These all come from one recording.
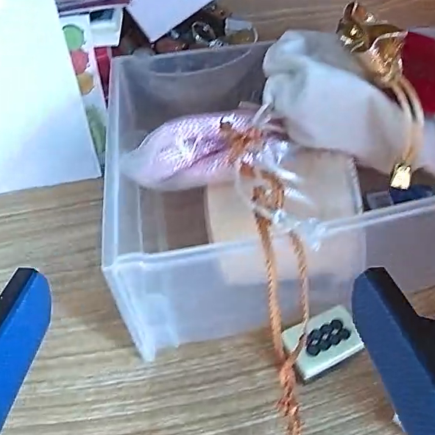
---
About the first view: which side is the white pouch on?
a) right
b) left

a) right

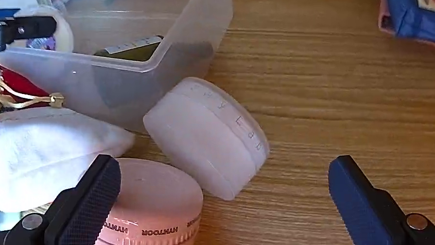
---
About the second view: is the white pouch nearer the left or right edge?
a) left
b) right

a) left

